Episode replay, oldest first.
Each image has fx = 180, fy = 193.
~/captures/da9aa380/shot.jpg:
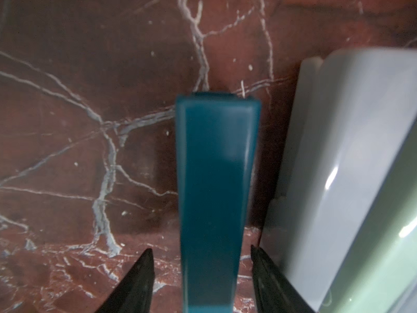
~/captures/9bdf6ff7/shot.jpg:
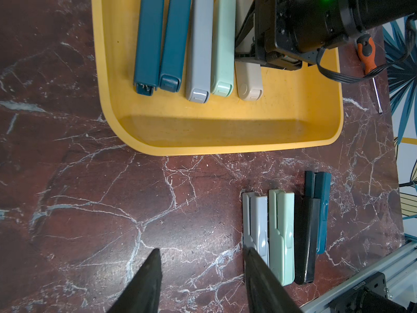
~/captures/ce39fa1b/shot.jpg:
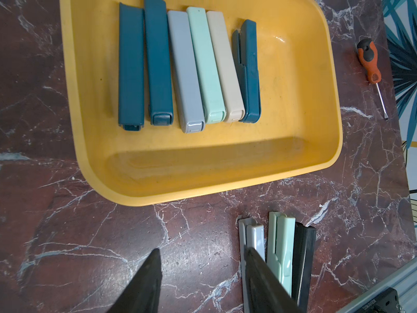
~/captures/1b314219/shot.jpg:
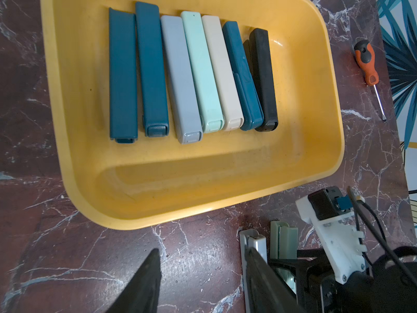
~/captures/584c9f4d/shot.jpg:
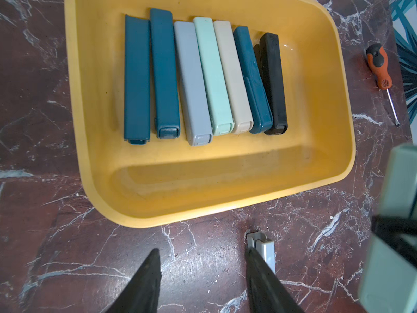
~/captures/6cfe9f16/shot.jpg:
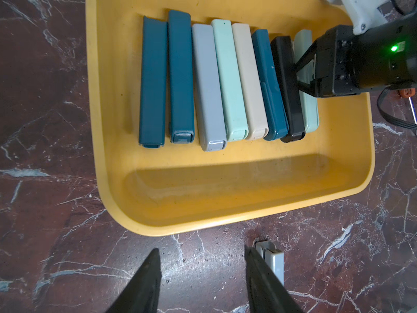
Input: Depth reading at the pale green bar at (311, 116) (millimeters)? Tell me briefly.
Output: The depth is 262mm.
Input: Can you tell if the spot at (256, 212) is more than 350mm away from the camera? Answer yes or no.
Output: no
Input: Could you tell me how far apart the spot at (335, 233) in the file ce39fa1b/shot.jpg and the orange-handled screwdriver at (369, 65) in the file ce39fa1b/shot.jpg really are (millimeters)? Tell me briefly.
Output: Straight line: 378mm.
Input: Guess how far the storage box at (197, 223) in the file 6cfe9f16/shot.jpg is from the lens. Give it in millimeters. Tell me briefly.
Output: 161mm or so.
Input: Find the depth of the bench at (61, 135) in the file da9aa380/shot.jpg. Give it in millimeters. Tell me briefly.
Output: Close to 84mm.
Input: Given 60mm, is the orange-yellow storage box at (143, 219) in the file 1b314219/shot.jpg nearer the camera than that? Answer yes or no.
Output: no
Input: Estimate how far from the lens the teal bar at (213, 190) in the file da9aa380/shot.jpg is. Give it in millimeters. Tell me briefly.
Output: Roughly 66mm.
